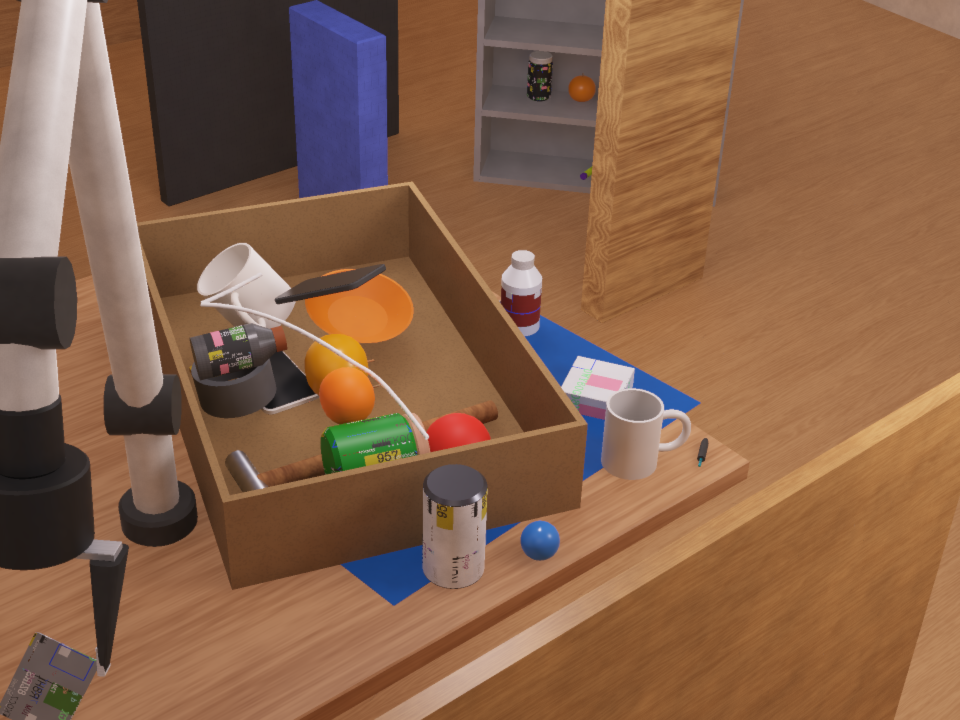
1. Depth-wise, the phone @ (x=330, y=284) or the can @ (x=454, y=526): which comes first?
can
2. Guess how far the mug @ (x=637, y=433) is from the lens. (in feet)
5
